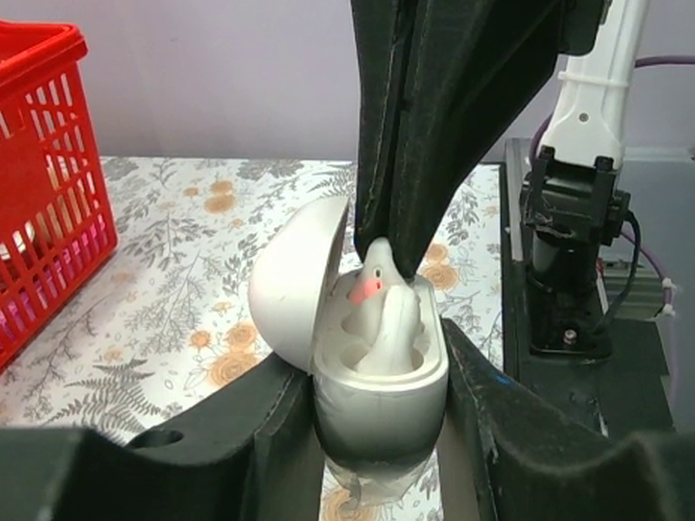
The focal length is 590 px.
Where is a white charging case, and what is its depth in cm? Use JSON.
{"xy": [379, 415], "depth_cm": 9.5}
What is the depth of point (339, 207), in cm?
11.7
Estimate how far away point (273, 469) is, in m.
0.067
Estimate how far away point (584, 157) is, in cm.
47.1
